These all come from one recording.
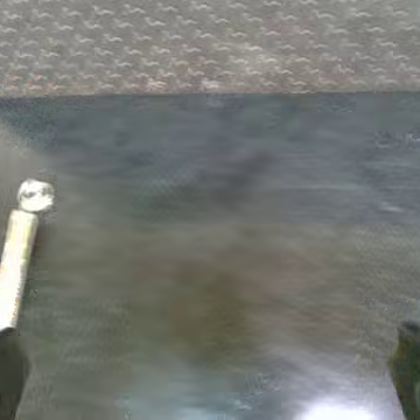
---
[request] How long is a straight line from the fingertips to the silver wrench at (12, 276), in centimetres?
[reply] around 27.4 cm
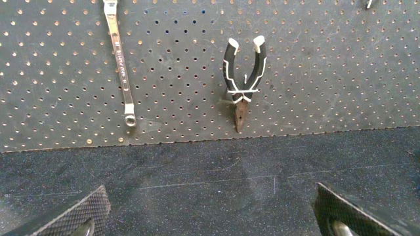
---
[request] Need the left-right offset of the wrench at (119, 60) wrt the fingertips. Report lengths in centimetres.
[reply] left: 13.0 cm
